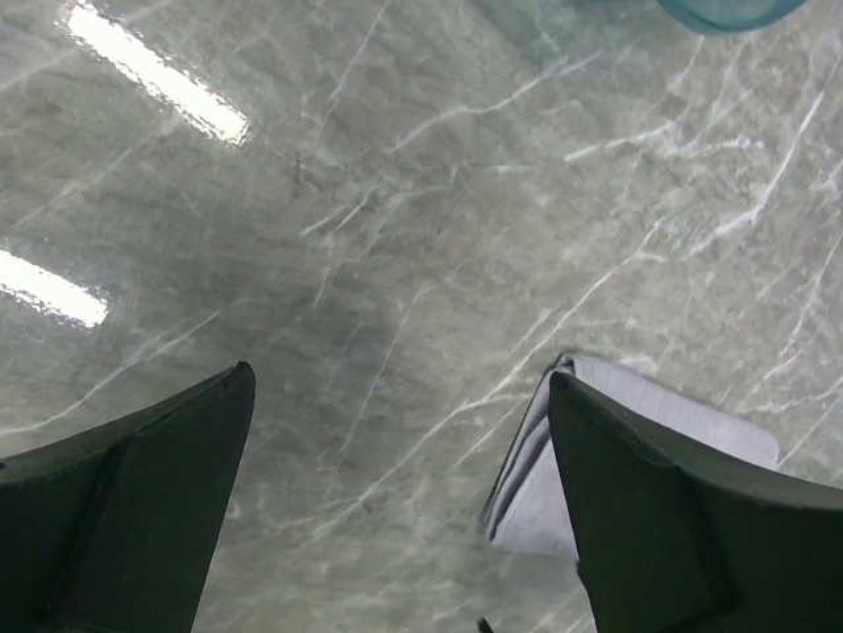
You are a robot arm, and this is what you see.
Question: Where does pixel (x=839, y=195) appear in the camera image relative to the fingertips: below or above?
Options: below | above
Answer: above

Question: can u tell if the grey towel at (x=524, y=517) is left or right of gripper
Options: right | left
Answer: right

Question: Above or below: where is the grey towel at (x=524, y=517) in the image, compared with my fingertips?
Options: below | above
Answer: below

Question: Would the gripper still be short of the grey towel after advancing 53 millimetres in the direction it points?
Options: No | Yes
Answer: No

